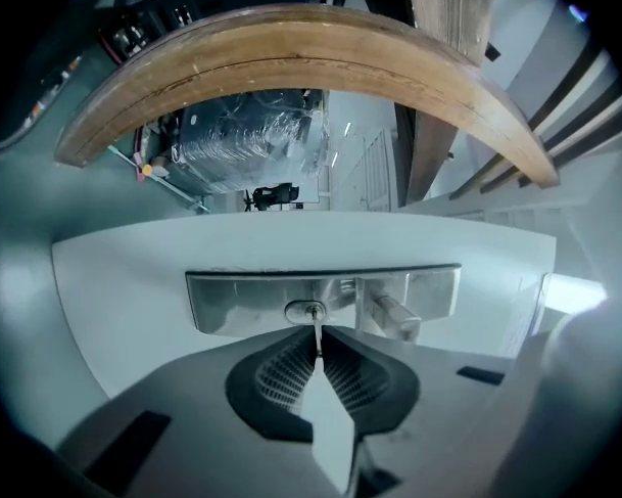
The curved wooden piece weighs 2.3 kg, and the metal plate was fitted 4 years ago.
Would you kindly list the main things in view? Gripper, key, metal plate, handle, curved wood, plastic-wrapped bundle
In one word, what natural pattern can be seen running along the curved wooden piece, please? Grain
which is nearer, the lever handle at column 392, row 313 or the surface at column 377, row 351 The surface at column 377, row 351
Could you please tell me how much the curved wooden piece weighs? 2.3 kg
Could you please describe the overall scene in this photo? A gripper at the bottom of the view is holding a key up to a lock on a metal plate, which is fixed to a white surface and also carries a handle. Beyond it are a curved wooden piece, a bundle wrapped in clear plastic and some wooden beams.
